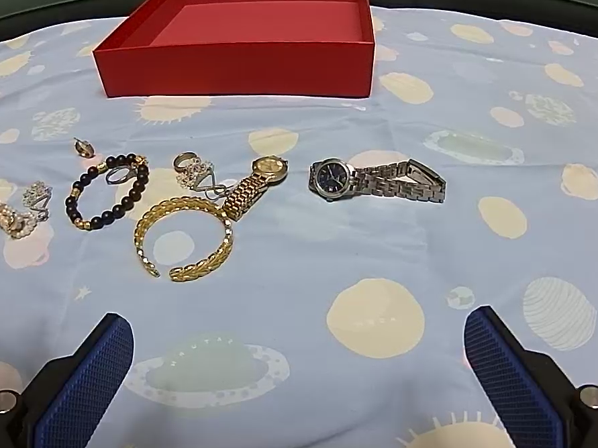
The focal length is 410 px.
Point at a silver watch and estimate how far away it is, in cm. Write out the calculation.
Location: (333, 179)
Opposite edges: (308, 179), (444, 181)
Span in pixels = sqrt((444 - 308)**2 + (181 - 179)**2) = 136 px
Real span ~ 8.9 cm
Distance = focal length * real span / span in pixels = 410 * 8.9 / 136 = 26.8 cm
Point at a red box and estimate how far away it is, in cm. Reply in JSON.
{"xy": [281, 15], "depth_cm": 46.9}
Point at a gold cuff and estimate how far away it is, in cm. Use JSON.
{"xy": [184, 203], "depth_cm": 25.3}
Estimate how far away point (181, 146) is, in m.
0.294
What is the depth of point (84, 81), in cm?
38.3
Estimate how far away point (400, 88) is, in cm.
34.0
